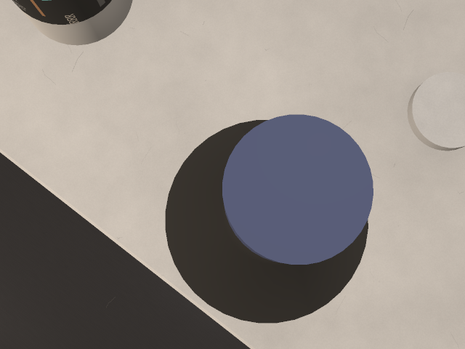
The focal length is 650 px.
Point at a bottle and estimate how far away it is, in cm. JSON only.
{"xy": [276, 211], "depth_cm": 12.8}
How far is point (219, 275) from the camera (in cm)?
21.4
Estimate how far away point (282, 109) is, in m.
0.438
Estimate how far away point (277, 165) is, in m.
0.130
